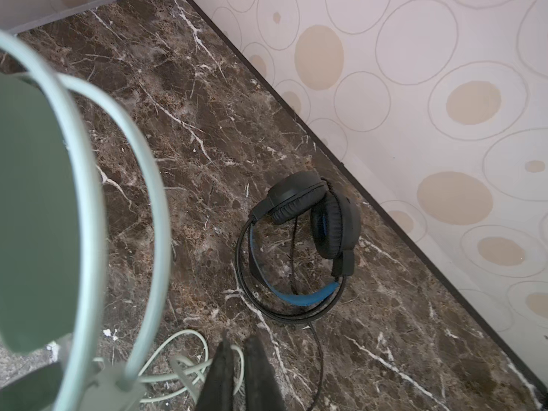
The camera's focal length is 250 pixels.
Question: Seen from the wrist camera, if a straight sideways move brings the gripper against the black headphones, which side of the black headphones, left or right, stays untouched?
Answer: right

Question: If the robot's rightward approach in the camera view was meant to end in line with the ear cup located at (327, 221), which error did it make, overshot or stopped short?
Answer: stopped short

